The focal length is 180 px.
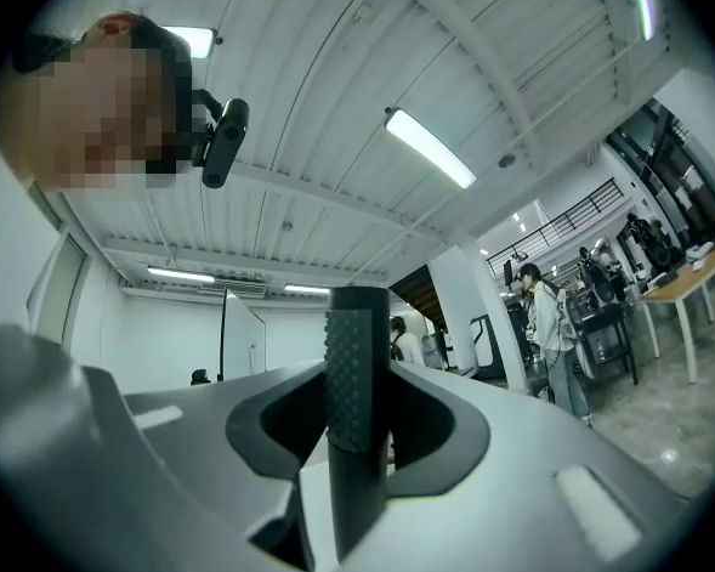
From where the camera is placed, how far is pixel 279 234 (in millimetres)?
2451

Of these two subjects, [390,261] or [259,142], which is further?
[390,261]

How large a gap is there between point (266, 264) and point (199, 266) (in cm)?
133.8

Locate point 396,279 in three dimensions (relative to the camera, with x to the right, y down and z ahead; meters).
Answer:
(0.849, -0.129, 3.954)

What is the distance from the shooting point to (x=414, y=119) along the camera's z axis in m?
1.002

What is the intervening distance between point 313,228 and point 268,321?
268.7cm

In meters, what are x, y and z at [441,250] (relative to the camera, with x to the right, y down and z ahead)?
(1.527, -0.631, 3.122)

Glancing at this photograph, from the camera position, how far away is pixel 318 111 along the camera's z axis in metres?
1.089

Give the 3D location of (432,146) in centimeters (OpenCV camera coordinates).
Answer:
(62.1, -114.7, 120.9)

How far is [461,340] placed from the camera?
9.389ft

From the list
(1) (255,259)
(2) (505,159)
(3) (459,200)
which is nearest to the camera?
(2) (505,159)

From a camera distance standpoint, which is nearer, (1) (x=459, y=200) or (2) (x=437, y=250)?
(1) (x=459, y=200)

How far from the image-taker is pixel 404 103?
1.089 metres

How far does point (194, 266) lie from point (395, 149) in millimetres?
3692

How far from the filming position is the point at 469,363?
8.926 ft

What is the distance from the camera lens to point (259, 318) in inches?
77.79

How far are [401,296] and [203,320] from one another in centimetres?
475.3

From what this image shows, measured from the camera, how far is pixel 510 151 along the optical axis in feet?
4.895

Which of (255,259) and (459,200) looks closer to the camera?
(459,200)

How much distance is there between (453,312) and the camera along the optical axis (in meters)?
3.045

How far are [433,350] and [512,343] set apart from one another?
2.289 m

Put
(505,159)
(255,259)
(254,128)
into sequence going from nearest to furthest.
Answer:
(254,128)
(505,159)
(255,259)

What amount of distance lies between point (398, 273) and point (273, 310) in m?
3.027
